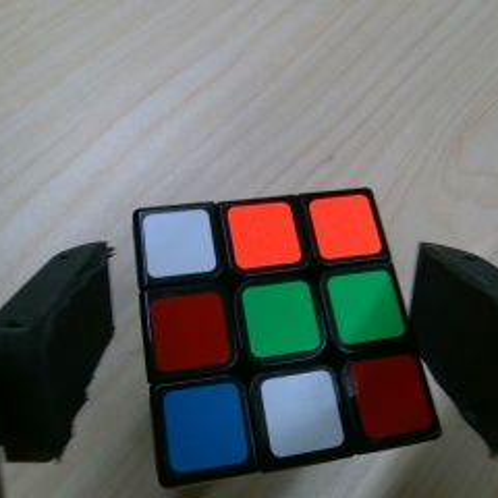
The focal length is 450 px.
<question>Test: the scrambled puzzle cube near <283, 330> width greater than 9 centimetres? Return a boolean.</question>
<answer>False</answer>
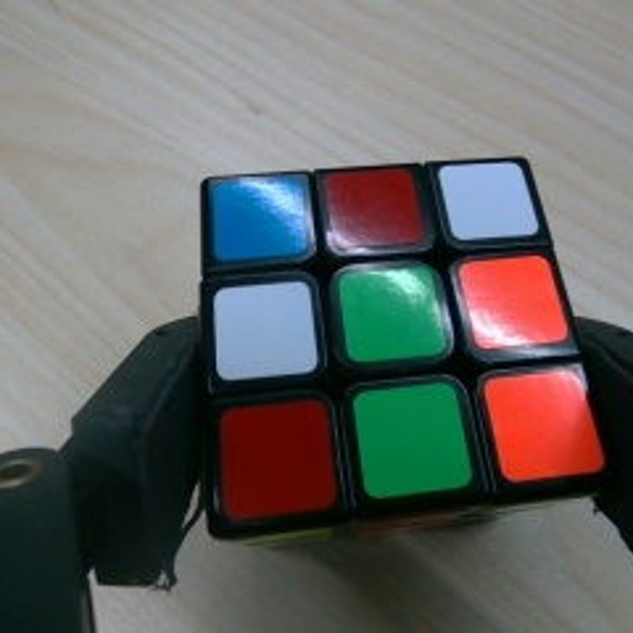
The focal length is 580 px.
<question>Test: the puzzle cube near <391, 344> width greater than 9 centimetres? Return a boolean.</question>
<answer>False</answer>
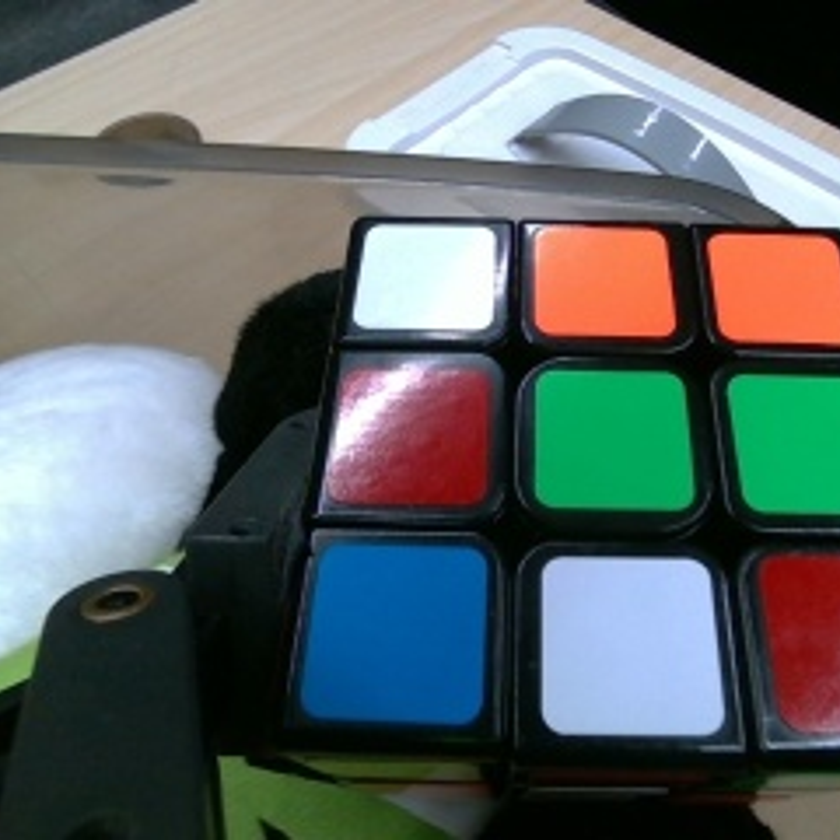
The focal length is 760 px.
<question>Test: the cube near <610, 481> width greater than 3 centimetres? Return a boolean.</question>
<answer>False</answer>
